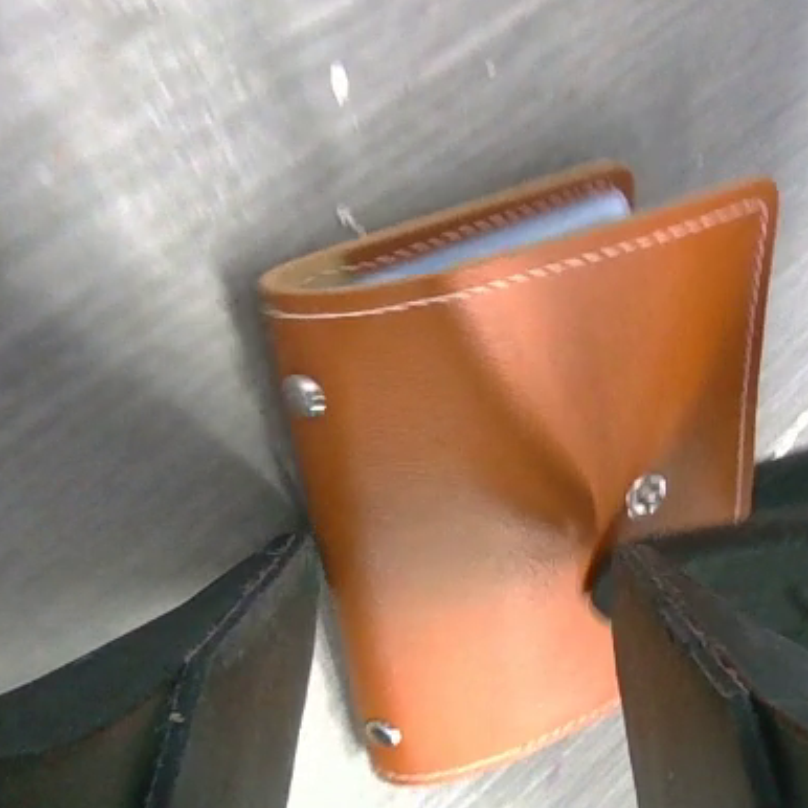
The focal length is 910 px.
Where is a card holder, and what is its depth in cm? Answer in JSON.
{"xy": [522, 388], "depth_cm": 13.1}
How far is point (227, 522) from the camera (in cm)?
14.0
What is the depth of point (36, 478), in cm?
11.8
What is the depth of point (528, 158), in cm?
14.8
